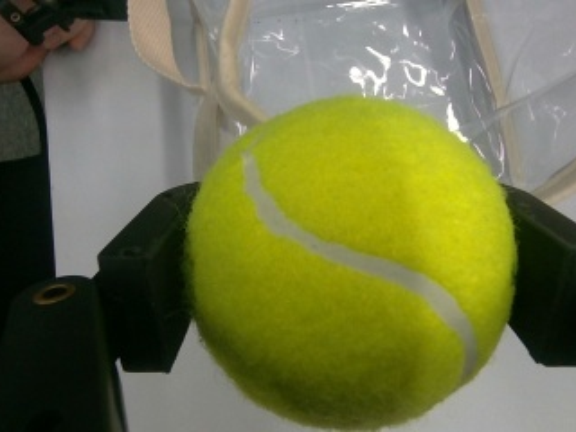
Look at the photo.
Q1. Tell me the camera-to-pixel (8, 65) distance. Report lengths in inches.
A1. 12.7

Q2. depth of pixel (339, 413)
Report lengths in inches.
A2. 2.6

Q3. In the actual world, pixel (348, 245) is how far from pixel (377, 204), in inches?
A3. 0.3

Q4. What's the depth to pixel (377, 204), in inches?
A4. 2.6

